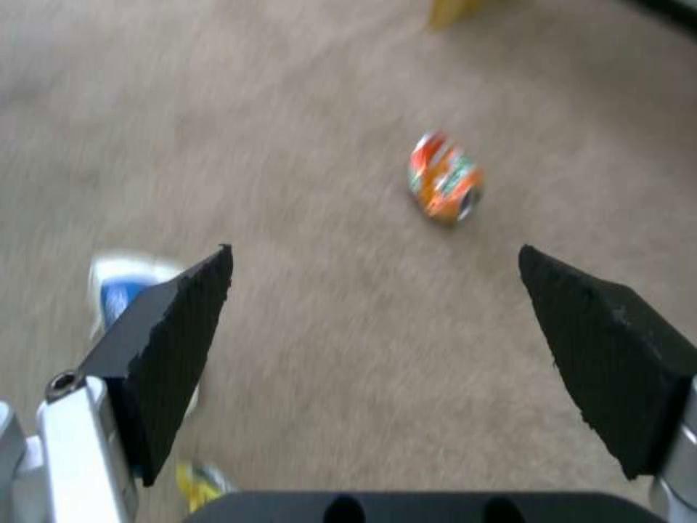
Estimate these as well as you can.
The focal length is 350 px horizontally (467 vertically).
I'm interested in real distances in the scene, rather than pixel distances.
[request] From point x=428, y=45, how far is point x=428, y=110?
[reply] 164 mm
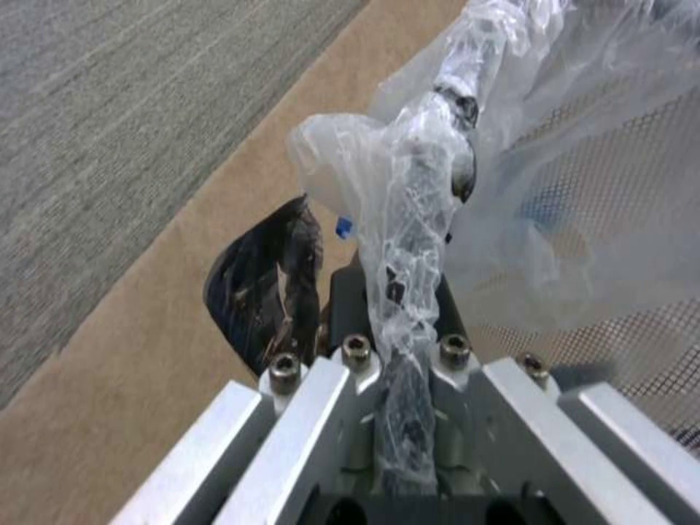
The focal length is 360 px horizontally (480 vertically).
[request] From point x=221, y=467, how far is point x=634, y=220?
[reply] 223 mm
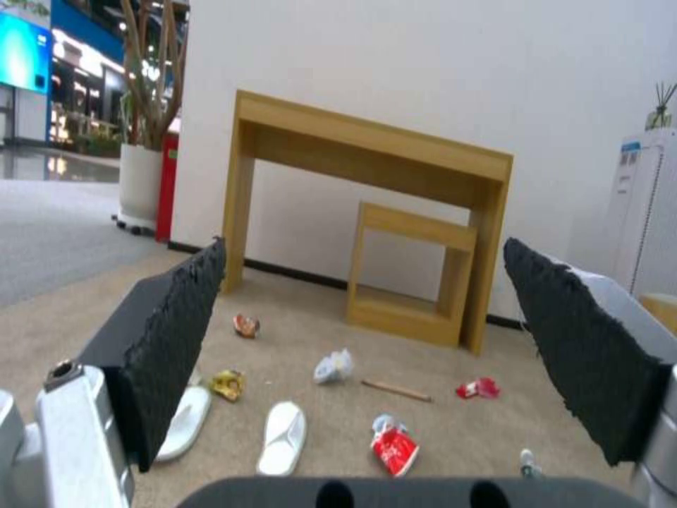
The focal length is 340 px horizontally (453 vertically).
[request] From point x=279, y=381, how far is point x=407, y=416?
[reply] 416 mm
